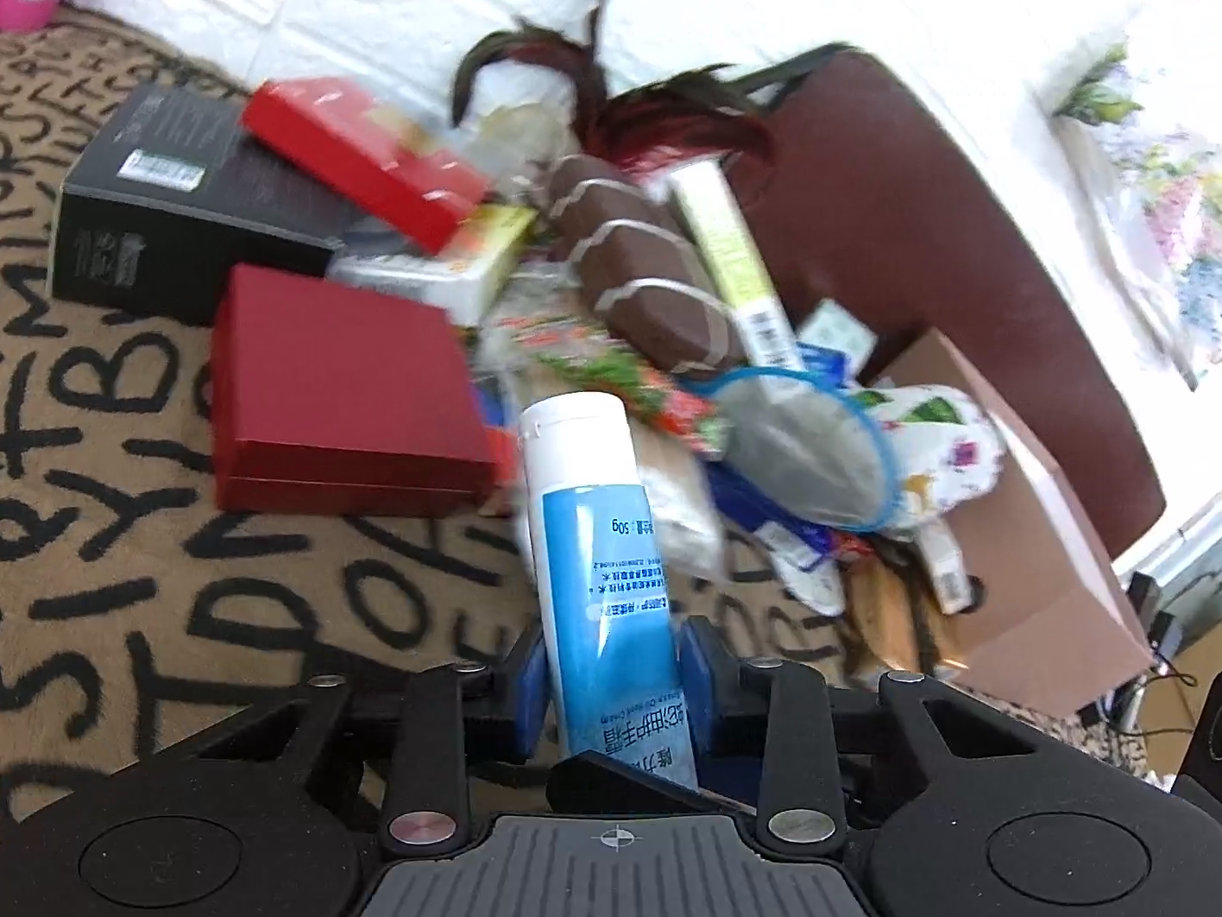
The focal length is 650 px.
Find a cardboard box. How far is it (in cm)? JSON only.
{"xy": [1053, 637], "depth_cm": 35.4}
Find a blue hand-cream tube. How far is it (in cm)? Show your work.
Position in the image: (602, 586)
Opposite edges: (540, 603), (666, 584)
Apparent size = √((666 − 540)² + (603 − 584)²) = 127 px
Real size ≈ 2.8 cm
Depth = focal length × real size ÷ apparent size = 650 × 2.8 ÷ 127 = 14.3 cm
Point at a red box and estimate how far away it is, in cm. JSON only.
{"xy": [343, 400], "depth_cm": 16.6}
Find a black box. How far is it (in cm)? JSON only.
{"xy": [171, 197], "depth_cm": 15.0}
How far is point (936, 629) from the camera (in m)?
0.358
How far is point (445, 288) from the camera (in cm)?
22.6
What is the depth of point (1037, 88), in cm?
36.0
